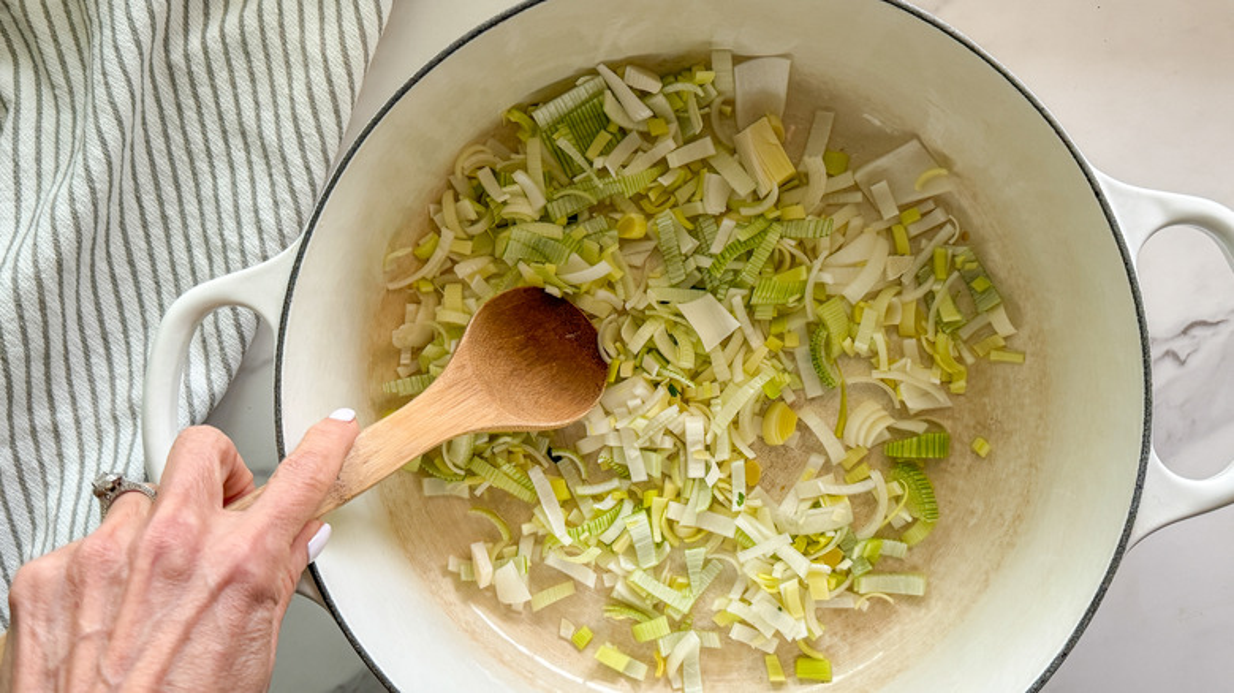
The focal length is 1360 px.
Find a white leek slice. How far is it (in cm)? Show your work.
Pixel: (904, 173)
Edges: (853, 171), (953, 176)
Size in the image = √((953 − 853)² + (176 − 171)²) = 100 px
Real size ≈ 3.9 cm
Distance = focal length × real size / size in the image = 1360 × 3.9 / 100 = 53.0 cm
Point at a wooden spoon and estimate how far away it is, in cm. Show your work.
Pixel: (486, 388)
Edges: (236, 508), (590, 325)
Size in the image = √((590 − 236)² + (508 − 325)²) = 399 px
Real size ≈ 14.7 cm
Distance = focal length × real size / size in the image = 1360 × 14.7 / 399 = 50.1 cm
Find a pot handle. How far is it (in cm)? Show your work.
Pixel: (176, 353)
Edges: (157, 480), (227, 274)
Size in the image = √((227 − 157)² + (480 − 274)²) = 218 px
Real size ≈ 7.2 cm
Distance = focal length × real size / size in the image = 1360 × 7.2 / 218 = 44.9 cm
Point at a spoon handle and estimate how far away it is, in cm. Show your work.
Pixel: (399, 440)
Edges: (228, 507), (478, 393)
Size in the image = √((478 − 228)² + (507 − 393)²) = 275 px
Real size ≈ 9.4 cm
Distance = focal length × real size / size in the image = 1360 × 9.4 / 275 = 46.5 cm
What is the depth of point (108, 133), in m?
0.489
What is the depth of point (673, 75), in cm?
51.8
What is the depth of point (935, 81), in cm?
49.3
